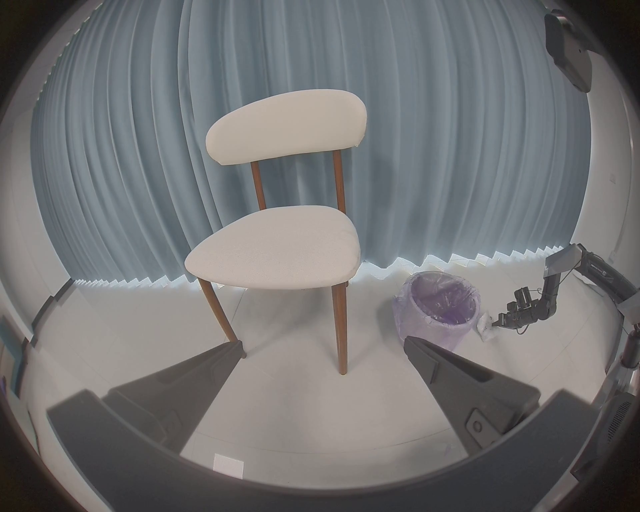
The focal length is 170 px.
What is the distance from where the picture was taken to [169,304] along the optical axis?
2.626ft

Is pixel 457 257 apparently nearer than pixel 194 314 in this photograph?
No

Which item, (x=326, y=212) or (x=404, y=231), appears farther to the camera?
(x=404, y=231)

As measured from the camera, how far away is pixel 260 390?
481 mm

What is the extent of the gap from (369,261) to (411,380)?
0.586 meters

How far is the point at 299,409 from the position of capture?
42.9 cm

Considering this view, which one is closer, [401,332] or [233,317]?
[401,332]

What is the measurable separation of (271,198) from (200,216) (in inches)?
13.84

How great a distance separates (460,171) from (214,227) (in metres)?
1.180

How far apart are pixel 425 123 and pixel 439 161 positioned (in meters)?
0.166

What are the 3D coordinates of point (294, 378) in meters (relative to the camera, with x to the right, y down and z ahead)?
(-0.088, 0.418, 0.515)

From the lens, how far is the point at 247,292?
85.9 centimetres

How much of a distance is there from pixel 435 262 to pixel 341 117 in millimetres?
938

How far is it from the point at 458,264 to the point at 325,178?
96.3cm

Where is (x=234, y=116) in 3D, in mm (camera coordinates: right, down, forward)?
(-241, -395, 370)

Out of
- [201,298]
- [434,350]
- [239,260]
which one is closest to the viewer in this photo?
[434,350]

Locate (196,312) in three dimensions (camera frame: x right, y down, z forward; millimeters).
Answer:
(-644, 290, 755)

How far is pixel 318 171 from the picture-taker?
0.661 metres

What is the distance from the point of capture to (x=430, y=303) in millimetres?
578

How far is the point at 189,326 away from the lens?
0.687 m

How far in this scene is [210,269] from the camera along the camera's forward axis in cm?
31.0

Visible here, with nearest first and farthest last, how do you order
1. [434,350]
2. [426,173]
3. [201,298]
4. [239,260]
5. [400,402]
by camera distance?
1. [434,350]
2. [239,260]
3. [400,402]
4. [426,173]
5. [201,298]

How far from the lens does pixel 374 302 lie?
746 millimetres
